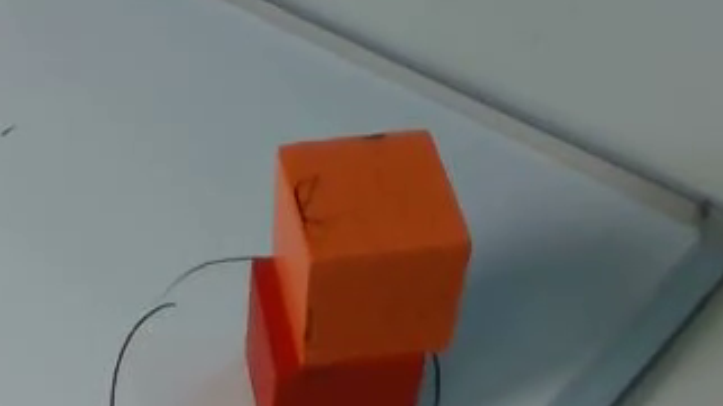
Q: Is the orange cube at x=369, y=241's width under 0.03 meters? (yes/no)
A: No
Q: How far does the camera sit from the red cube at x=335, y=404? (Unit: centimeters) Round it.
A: Its depth is about 46 centimeters.
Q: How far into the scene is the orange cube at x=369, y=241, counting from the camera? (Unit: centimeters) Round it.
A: About 41 centimeters from the camera.
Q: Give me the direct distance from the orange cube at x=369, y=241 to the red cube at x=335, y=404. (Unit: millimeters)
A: Somewhere around 73 millimeters.
